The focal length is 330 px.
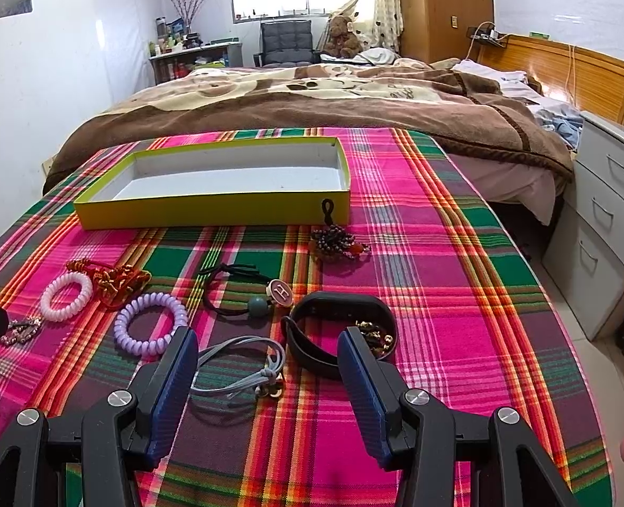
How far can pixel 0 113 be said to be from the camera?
0.887 meters

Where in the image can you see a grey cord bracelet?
[241, 365]

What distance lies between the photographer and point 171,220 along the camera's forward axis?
0.278 metres

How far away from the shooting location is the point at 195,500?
10.7cm

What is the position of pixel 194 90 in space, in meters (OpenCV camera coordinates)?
(-0.423, -0.618, 1.054)

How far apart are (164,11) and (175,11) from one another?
11.3 cm

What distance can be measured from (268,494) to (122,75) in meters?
2.630

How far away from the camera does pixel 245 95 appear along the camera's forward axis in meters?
0.919

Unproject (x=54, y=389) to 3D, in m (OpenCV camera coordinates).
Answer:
(-0.155, 0.086, 0.141)

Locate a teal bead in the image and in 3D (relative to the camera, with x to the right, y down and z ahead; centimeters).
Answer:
[251, 302], at (-3.7, 3.1, 19.8)

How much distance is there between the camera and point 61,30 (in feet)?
3.694

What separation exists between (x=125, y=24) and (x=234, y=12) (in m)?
1.051

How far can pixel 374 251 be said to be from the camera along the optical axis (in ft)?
0.833

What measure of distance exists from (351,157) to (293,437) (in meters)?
0.349

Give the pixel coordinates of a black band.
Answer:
[339, 331]

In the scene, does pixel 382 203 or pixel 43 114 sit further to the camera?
pixel 43 114

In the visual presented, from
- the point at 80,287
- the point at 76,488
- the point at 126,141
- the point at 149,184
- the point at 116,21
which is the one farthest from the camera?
the point at 116,21

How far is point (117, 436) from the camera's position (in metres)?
0.055

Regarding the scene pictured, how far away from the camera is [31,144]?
1.137 meters
